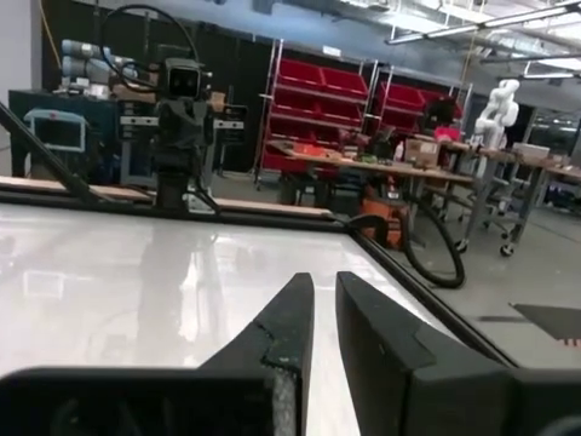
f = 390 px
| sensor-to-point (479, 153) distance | 3.13 m. |
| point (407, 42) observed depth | 4.91 m. |
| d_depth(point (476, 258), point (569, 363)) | 1.39 m. |
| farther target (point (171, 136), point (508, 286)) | Point (508, 286). |
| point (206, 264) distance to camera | 0.56 m. |
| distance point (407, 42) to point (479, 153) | 2.45 m. |
